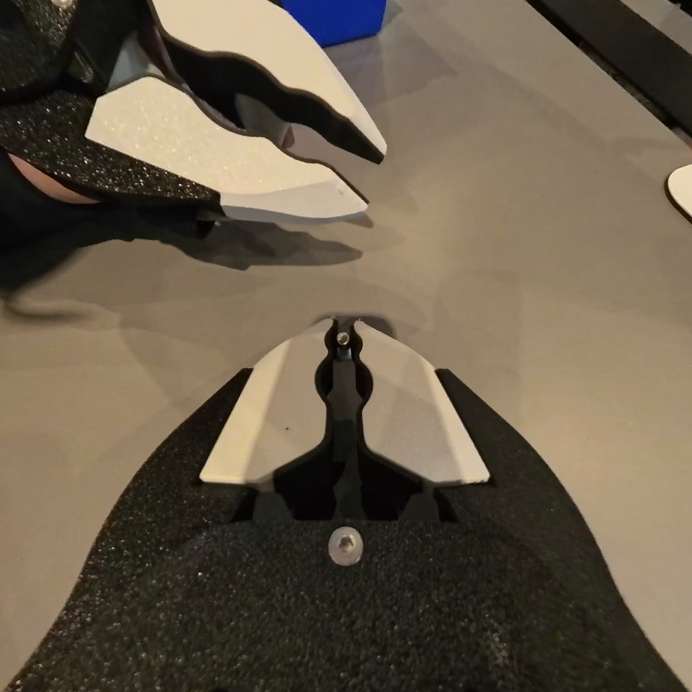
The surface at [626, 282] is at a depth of 19.3 cm.
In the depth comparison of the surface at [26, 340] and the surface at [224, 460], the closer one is the surface at [224, 460].
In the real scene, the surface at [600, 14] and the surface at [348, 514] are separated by 55.3 cm, point to point.
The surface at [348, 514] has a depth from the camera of 13.5 cm.
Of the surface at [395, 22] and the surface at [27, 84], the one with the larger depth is the surface at [395, 22].
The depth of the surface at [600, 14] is 31.9 cm.
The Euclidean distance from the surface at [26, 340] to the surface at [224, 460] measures 16.9 cm.
